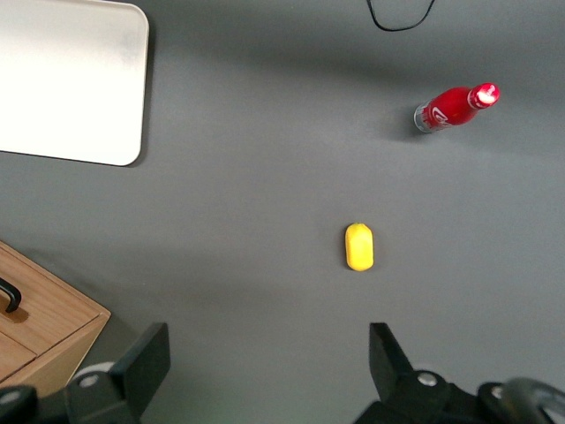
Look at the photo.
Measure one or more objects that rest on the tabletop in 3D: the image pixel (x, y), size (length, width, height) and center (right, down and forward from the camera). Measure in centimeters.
red bottle: [455, 106]; [4.6, 4.4, 18.5]; [23.2, -14.3, 48.1] cm
yellow block: [358, 238]; [7.9, 4.3, 4.4]; [12.8, 5.9, 58.1] cm

